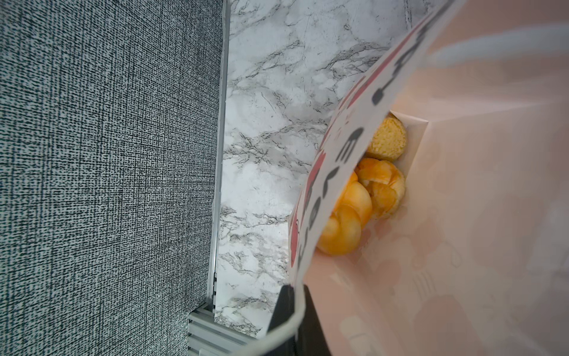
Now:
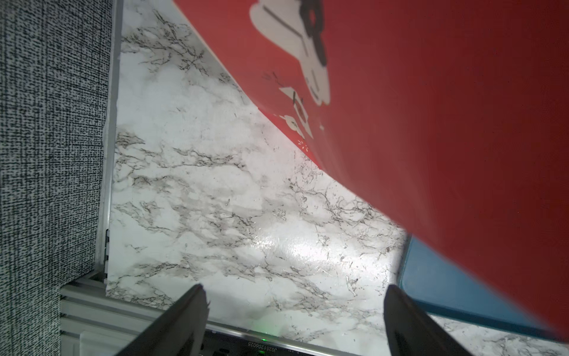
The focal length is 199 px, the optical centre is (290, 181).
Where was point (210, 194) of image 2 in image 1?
[278, 244]
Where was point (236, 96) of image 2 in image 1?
[290, 174]
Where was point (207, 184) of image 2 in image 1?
[275, 237]
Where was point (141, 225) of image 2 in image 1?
[235, 268]
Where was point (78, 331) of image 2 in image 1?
[198, 348]
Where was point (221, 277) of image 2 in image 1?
hidden
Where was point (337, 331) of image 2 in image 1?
out of view
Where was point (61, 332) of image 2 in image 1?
[188, 348]
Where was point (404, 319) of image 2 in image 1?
on the gripper
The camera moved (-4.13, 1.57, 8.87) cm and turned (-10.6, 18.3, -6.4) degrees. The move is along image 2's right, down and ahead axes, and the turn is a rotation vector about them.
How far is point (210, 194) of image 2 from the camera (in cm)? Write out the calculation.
Same point in image 1: (278, 244)
Lens distortion: small
Corrected for the turn = (278, 244) rotated by (10.6, -18.3, 6.4) degrees = (207, 203)
Parallax in y = 203 − 194 = 9 px, too small to triangulate
Depth by eye ≈ 26.7 cm
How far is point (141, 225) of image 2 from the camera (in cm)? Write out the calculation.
Same point in image 1: (235, 268)
Lens distortion: small, but non-square pixels can throw off triangulation
Depth by eye ≈ 27.6 cm
